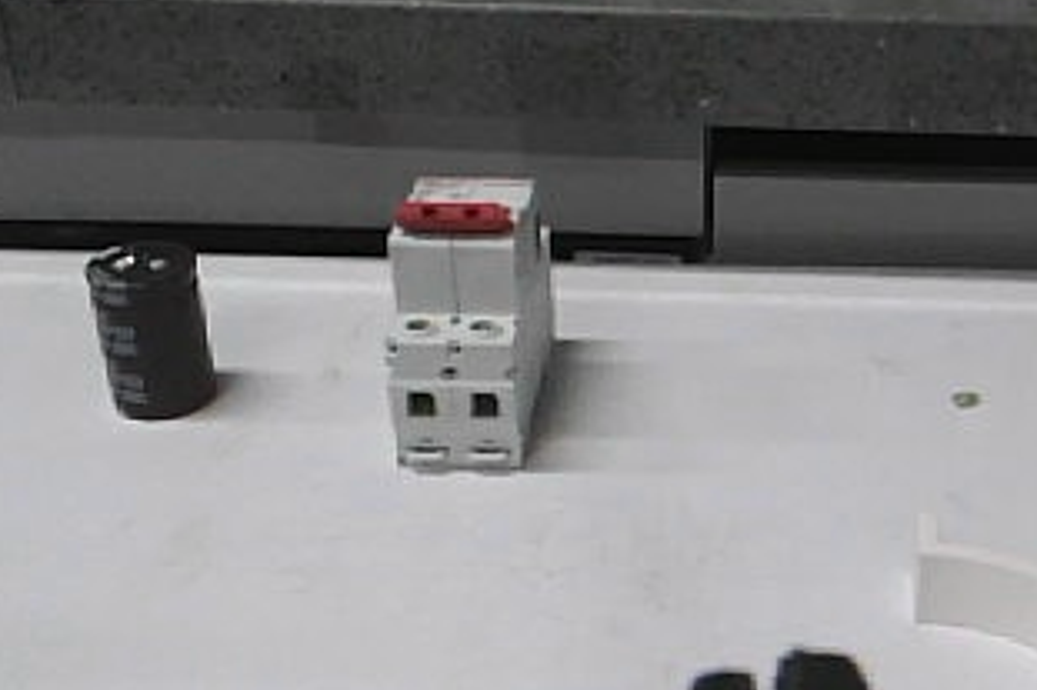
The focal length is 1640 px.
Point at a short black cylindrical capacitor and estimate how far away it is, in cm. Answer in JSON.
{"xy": [145, 281], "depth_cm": 46.9}
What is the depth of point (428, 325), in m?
0.454
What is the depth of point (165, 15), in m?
0.534
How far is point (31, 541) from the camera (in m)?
0.436
